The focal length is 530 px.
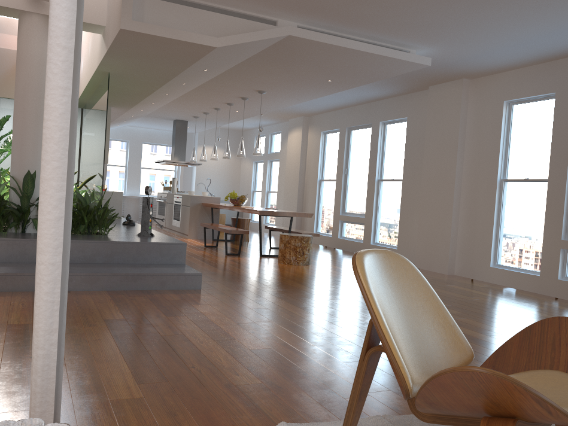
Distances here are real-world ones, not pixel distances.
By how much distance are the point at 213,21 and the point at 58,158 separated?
12.1 ft

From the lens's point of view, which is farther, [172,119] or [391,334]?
[172,119]

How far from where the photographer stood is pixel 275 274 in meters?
6.20

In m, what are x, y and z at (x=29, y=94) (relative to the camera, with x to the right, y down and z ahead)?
(-2.55, -1.19, 5.34)

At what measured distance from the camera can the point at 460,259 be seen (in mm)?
7302

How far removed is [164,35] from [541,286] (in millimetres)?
4931

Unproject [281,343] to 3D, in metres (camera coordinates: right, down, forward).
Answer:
(-0.01, 0.81, 3.30)

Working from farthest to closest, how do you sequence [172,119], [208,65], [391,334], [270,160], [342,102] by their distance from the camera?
[270,160]
[172,119]
[342,102]
[208,65]
[391,334]

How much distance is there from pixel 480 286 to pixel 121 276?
423 cm

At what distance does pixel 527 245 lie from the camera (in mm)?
6430

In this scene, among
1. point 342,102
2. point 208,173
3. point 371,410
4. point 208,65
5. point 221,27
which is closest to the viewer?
point 371,410

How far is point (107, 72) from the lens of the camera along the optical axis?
639 cm

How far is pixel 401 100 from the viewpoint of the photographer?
8650 millimetres

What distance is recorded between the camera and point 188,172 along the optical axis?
1495cm

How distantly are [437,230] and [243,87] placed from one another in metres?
3.55

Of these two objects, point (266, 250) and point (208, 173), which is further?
point (208, 173)

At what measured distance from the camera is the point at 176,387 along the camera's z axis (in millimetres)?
2437

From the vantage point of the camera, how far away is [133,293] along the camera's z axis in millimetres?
4534

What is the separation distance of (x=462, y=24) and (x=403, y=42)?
83 cm

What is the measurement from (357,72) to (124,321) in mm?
4405

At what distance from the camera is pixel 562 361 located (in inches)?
71.8

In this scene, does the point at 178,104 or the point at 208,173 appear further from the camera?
the point at 208,173

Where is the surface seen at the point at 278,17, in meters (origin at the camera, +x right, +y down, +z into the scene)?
(-0.05, -1.96, 5.32)
